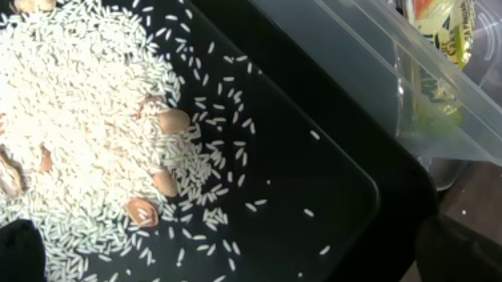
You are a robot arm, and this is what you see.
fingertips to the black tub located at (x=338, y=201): 16.6 centimeters.
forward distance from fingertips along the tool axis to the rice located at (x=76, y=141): 11.8 centimeters.
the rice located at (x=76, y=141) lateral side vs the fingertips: Left.
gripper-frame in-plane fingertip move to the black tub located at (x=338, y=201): Right: 6.4 centimeters and down: 9.3 centimeters.
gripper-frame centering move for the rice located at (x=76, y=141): Left: 7.7 centimeters and down: 5.1 centimeters.
